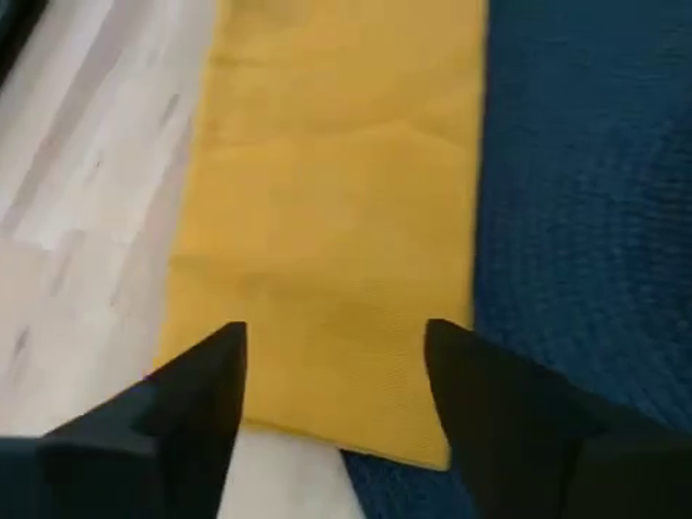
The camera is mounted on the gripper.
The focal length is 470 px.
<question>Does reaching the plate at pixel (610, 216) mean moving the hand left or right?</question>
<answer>The plate at pixel (610, 216)? right.</answer>
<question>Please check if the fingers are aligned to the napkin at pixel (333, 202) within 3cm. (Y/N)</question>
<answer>Y</answer>
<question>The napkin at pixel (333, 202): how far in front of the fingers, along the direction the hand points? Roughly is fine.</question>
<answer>About 8cm.</answer>
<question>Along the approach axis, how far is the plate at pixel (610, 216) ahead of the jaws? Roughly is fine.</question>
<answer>6cm.</answer>
